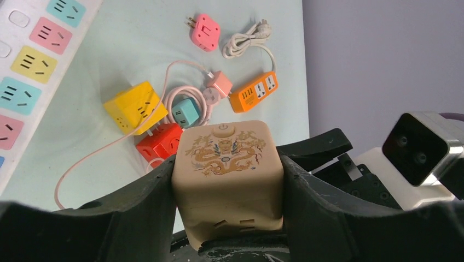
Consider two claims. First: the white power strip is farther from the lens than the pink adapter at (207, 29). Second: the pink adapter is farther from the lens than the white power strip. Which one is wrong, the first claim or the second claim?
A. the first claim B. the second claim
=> A
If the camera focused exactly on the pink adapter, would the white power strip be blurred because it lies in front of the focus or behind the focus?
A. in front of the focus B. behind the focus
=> A
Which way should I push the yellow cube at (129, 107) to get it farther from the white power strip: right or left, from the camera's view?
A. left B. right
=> B
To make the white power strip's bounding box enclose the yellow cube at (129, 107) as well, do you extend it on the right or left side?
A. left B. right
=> B
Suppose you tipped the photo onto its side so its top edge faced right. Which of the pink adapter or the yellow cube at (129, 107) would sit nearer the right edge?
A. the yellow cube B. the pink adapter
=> B
